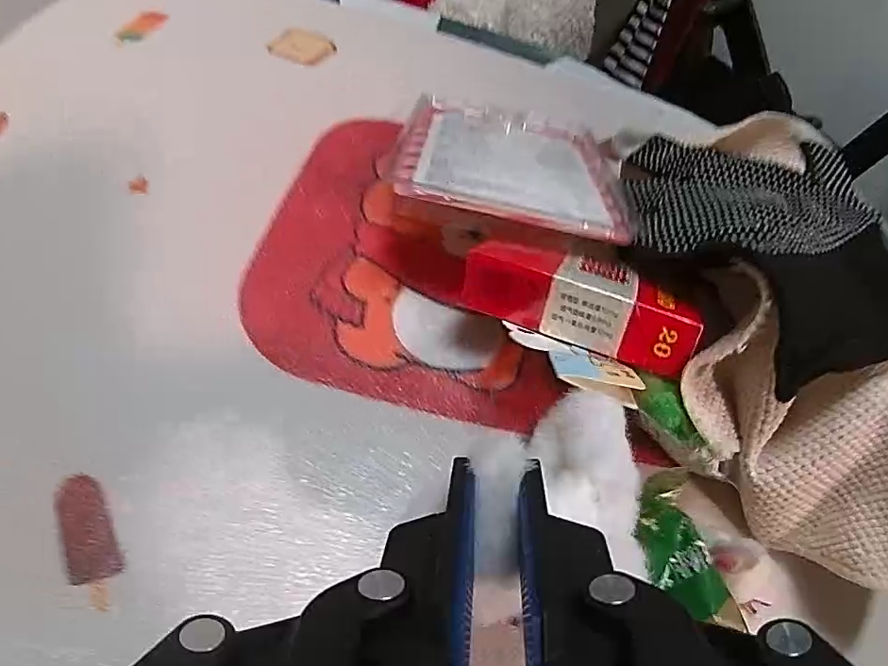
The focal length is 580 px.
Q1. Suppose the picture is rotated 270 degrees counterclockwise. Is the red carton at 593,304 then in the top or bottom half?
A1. bottom

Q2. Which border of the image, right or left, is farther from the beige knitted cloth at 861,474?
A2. left

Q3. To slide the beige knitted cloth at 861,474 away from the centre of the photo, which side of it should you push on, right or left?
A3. left

